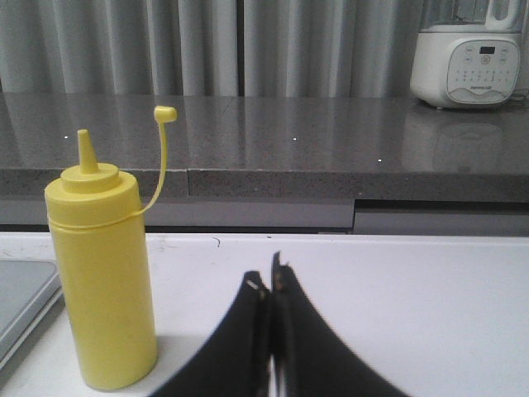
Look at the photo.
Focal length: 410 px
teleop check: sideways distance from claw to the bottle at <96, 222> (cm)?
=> left: 11.4 centimetres
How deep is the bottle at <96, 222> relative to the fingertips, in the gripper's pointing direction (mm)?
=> around 147 millimetres
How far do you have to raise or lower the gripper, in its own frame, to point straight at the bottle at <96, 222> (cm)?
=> down: 4.5 centimetres
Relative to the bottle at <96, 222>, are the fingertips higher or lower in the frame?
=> lower
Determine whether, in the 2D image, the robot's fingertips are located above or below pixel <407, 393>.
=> above
